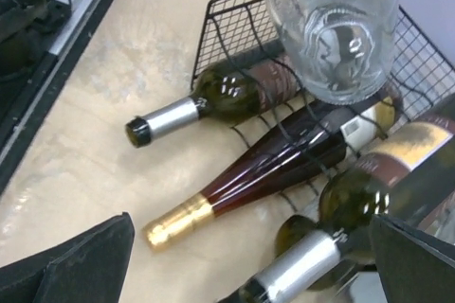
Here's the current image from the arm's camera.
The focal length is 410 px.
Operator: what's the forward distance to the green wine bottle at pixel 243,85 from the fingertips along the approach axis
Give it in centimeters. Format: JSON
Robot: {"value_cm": 26.3}
